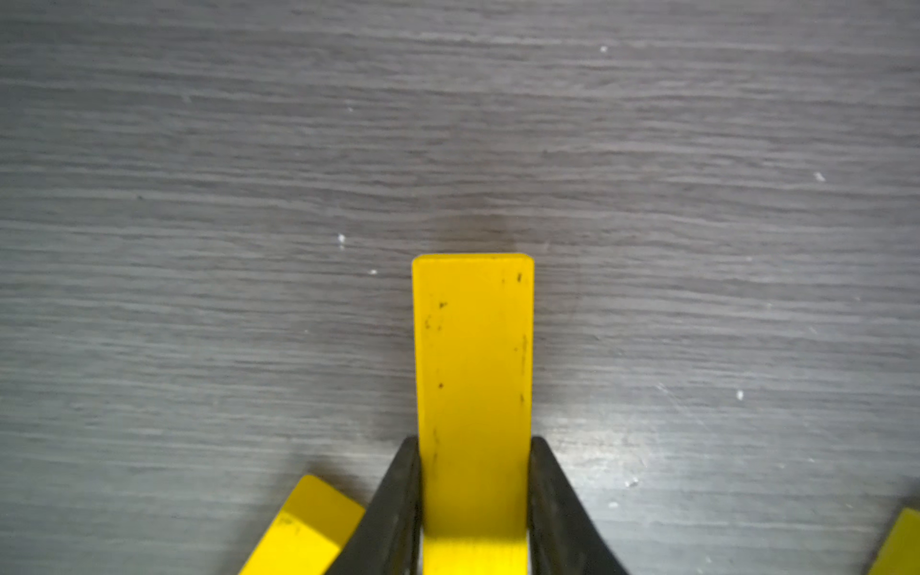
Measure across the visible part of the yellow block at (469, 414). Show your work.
True size: about 2.7 cm
Endpoints: (418, 414), (530, 414)
Size in pixels = 530 - 418 = 112 px
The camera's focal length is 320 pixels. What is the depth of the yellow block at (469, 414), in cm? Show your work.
Distance = focal length * true size / size in pixels = 320 * 2.7 / 112 = 7.7 cm
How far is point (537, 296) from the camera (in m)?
0.091
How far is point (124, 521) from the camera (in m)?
0.103
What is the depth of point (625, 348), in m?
0.094
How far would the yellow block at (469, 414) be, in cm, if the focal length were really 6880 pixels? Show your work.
Distance = focal length * true size / size in pixels = 6880 * 2.7 / 112 = 165.9 cm
